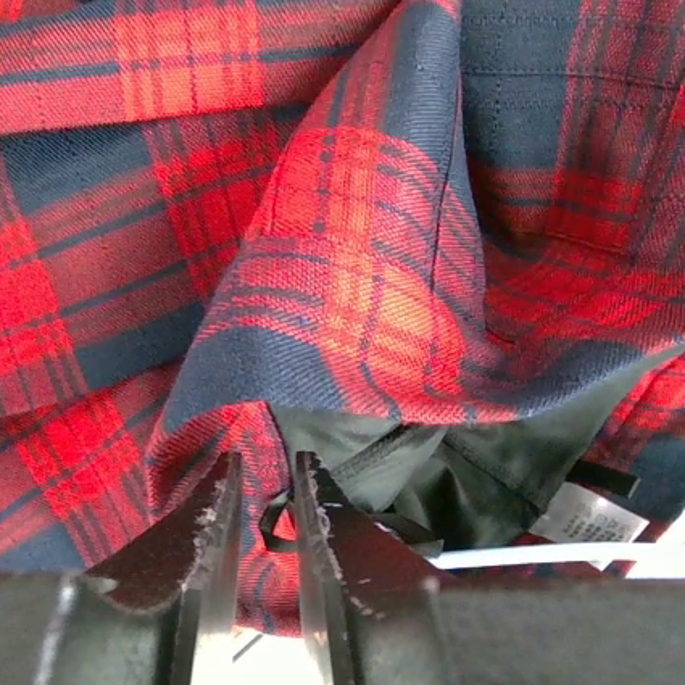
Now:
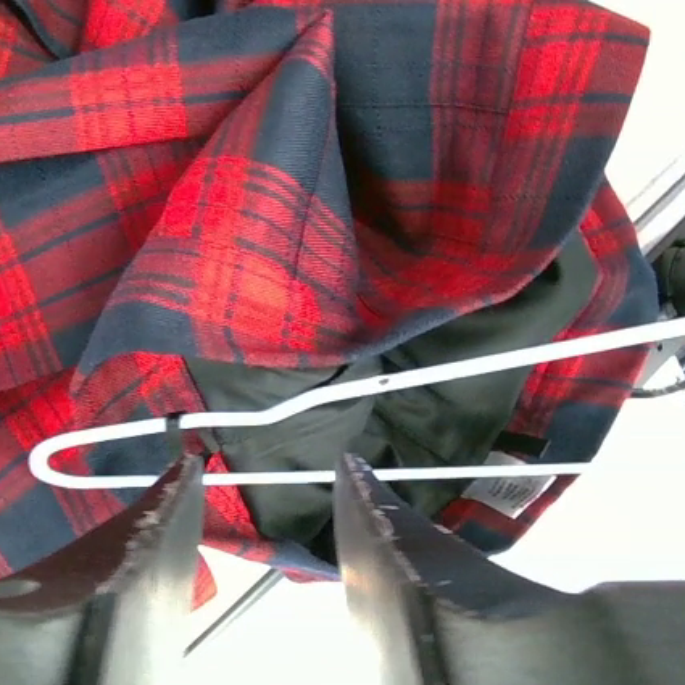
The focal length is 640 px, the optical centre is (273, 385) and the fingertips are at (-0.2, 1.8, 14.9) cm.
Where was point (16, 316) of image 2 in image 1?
[33, 324]
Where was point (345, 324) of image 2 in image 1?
[487, 357]
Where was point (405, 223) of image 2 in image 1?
[512, 220]
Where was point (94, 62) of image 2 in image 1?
[146, 2]
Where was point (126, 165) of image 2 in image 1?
[179, 140]
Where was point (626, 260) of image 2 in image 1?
out of view
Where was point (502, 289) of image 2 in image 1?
out of view
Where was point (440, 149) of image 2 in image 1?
[571, 131]
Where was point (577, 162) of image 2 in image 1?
out of view
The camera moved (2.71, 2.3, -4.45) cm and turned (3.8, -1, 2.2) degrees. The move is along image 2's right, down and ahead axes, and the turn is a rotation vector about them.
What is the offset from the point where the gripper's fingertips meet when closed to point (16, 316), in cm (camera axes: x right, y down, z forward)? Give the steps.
In image 1: (33, 324)
Lens distortion: small
Corrected for the turn = (33, 324) rotated by (-3.8, 1, -2.2) degrees = (45, 376)
Disparity in y = 376 − 316 = 60 px
Pixels from centre = 376 − 385 = -9 px
Depth = (focal length × move down − pixels from centre × move ahead) / disparity = (640 × 2.3 − (-9) × (-4.45)) / 60 = (1472 − 40.05) / 60 = 1431.95 / 60 = 23.9 cm
Right of the camera = (x − centre x) × depth / focal length = (16 − 273) × 23.9 / 640 = -9.6 cm
Down from the camera = (y − centre y) × depth / focal length = (316 − 385) × 23.9 / 640 = -2.6 cm
Offset = (right, down, depth) − fingertips = (-9.6, -2.6, 23.9) − (-0.2, 1.8, 14.9) = (-9.4, -4.4, 9.0) cm
If I closed now, would that point be between the fingertips? no
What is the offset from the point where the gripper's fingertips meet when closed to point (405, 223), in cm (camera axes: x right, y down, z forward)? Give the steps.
In image 1: (512, 220)
Lens distortion: small
Corrected for the turn = (512, 220) rotated by (-3.8, 1, -2.2) degrees = (515, 255)
Disparity in x = 515 − 405 = 110 px
Pixels from centre = 515 − 273 = 242 px
Depth = (focal length × move right − pixels from centre × move ahead) / disparity = (640 × 2.71 − 242 × (-4.45)) / 110 = (1734.4 − (-1076.9)) / 110 = 2811.3 / 110 = 25.6 cm
Right of the camera = (x − centre x) × depth / focal length = (405 − 273) × 25.6 / 640 = 5.3 cm
Down from the camera = (y − centre y) × depth / focal length = (223 − 385) × 25.6 / 640 = -6.5 cm
Offset = (right, down, depth) − fingertips = (5.3, -6.5, 25.6) − (-0.2, 1.8, 14.9) = (5.5, -8.3, 10.7) cm
If I closed now, would that point be between the fingertips? no
